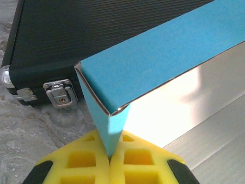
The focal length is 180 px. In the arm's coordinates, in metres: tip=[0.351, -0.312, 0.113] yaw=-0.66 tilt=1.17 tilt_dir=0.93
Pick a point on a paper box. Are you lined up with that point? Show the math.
Paper box: pixel (164, 54)
Spot straight below the gripper: (109, 141)
Gap right in the image ≈ 0.023 m
Gap up in the image ≈ 0.016 m
Image right, in the arm's axes = (cos(yaw), sin(yaw)) = (cos(-0.66), sin(-0.66)) = (0.790, -0.613)
Image up, in the arm's axes = (-sin(yaw), cos(yaw)) = (0.613, 0.790)
Move = gap right × image right + gap up × image up = 0.023 × (0.790, -0.613) + 0.016 × (0.613, 0.790) = (0.028, -0.001) m
New position = tip + move = (0.351, -0.312) + (0.028, -0.001) = (0.379, -0.313) m
Length of the move = √(0.028² + (-0.001)²) = 0.028 m
Lined up (within 0.02 m)? 0.028 ≥ 0.02, so no
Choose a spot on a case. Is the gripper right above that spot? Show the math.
Case: pixel (109, 12)
Spot straight below the gripper: (109, 141)
Gap right in the image ≈ -0.001 m
Gap up in the image ≈ 0.153 m
Image right, in the arm's axes = (cos(yaw), sin(yaw)) = (cos(-0.66), sin(-0.66)) = (0.790, -0.613)
Image up, in the arm's axes = (-sin(yaw), cos(yaw)) = (0.613, 0.790)
Move = gap right × image right + gap up × image up = -0.001 × (0.790, -0.613) + 0.153 × (0.613, 0.790) = (0.093, 0.121) m
New position = tip + move = (0.351, -0.312) + (0.093, 0.121) = (0.444, -0.191) m
Length of the move = √(0.093² + 0.121²) = 0.153 m
Lined up (within 0.02 m)? 0.153 ≥ 0.02, so no
